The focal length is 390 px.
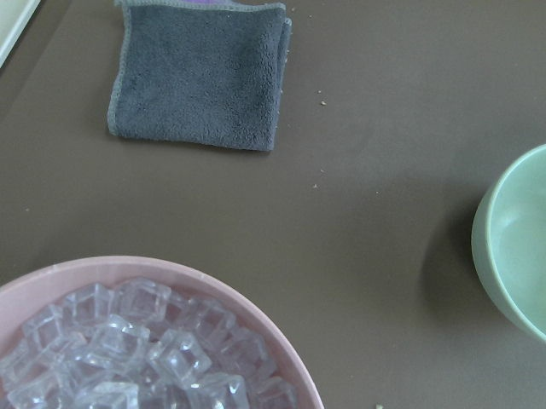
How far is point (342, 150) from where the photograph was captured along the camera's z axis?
303 mm

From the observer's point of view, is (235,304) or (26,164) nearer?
(235,304)

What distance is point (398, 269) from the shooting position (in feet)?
0.931

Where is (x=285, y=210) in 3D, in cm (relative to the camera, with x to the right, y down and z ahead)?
(0.8, 0.5, 29.1)

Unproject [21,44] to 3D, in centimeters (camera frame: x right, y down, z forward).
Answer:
(-20.2, -12.7, 31.4)

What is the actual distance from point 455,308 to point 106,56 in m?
0.327

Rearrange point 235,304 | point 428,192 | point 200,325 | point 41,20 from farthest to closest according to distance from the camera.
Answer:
1. point 41,20
2. point 428,192
3. point 200,325
4. point 235,304

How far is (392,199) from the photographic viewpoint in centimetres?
29.5

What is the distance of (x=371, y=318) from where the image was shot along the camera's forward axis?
27.5 centimetres

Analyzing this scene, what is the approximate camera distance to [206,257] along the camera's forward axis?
0.281 m

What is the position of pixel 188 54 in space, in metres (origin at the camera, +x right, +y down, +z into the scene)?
(-0.066, -0.115, 0.305)

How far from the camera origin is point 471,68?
32.3cm

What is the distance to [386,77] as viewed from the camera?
0.318 metres

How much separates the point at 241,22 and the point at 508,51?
0.223 metres

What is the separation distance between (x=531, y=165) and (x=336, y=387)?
0.633 feet

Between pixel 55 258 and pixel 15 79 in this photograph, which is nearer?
pixel 55 258

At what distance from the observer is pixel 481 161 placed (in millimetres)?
305

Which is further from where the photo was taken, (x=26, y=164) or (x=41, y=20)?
(x=41, y=20)

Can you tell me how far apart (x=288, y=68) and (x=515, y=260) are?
221mm

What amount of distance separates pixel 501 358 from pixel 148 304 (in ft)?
0.782

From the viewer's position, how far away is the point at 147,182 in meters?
0.291

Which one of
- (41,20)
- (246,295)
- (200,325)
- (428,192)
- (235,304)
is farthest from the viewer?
(41,20)

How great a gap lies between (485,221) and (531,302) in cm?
8.6
